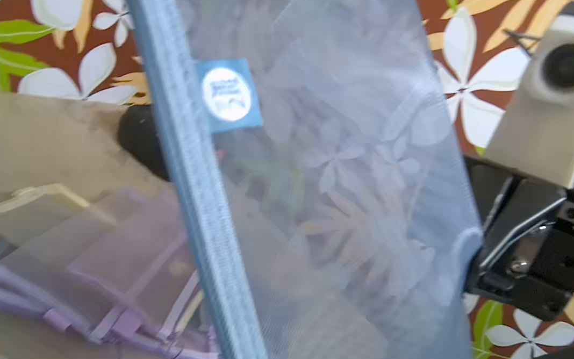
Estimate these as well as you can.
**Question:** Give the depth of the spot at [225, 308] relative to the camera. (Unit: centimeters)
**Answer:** Somewhere near 8.0cm.

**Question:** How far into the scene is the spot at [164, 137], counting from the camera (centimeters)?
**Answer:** Approximately 8.4cm.

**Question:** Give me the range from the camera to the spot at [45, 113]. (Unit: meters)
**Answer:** Close to 0.607m.

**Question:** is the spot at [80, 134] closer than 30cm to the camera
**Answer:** no

